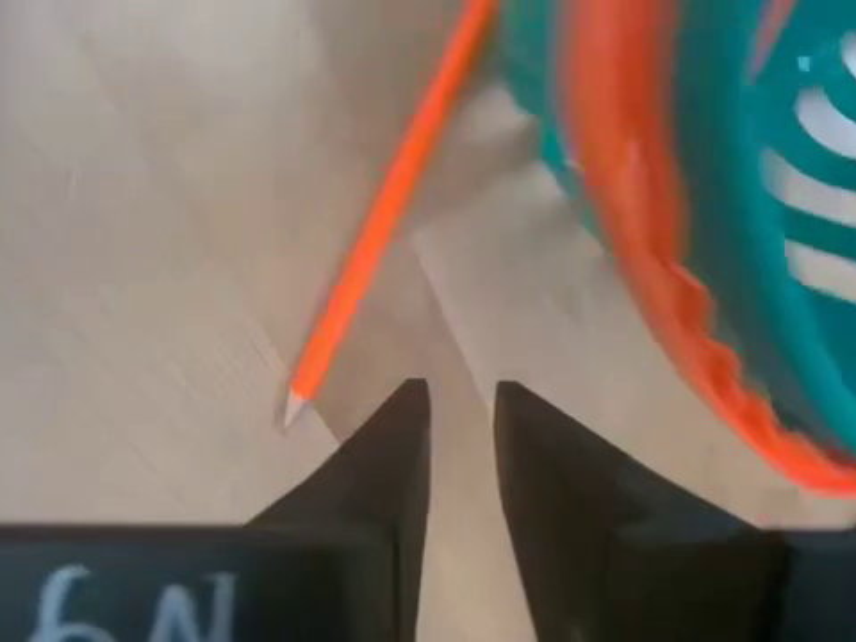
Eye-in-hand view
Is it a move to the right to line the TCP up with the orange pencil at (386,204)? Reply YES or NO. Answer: NO
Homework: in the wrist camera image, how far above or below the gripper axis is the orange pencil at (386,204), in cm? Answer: up by 3.0 cm
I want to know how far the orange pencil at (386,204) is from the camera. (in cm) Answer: 15.6 cm
